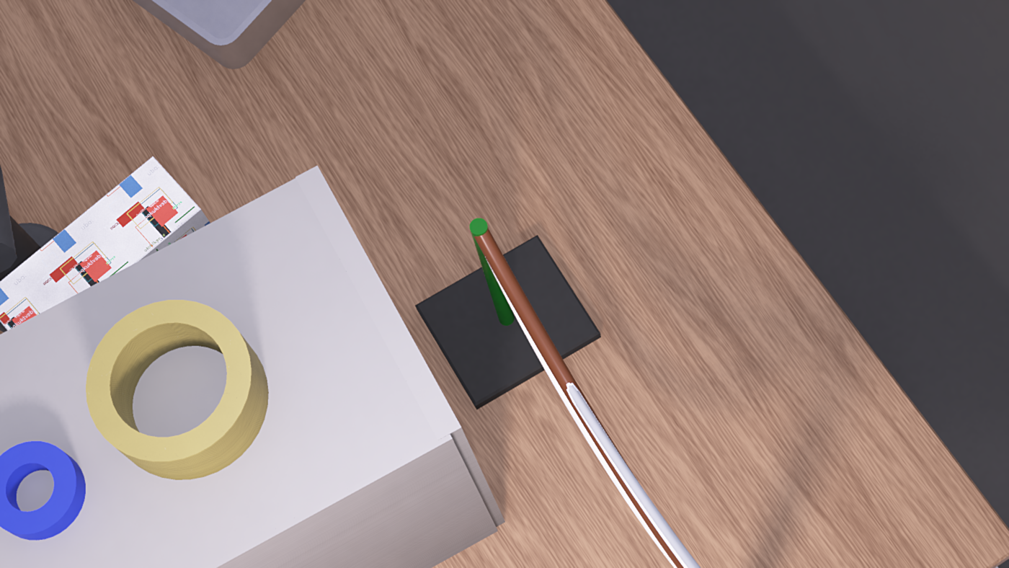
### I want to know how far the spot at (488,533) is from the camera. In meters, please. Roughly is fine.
roughly 1.4 m

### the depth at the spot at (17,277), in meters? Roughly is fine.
roughly 1.3 m

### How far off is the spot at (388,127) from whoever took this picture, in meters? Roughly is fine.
roughly 1.5 m

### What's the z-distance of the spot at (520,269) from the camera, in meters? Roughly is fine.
roughly 1.4 m

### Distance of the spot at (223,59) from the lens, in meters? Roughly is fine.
roughly 1.5 m

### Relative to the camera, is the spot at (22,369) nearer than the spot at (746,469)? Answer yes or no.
yes

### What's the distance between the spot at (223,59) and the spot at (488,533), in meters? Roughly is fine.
roughly 0.5 m

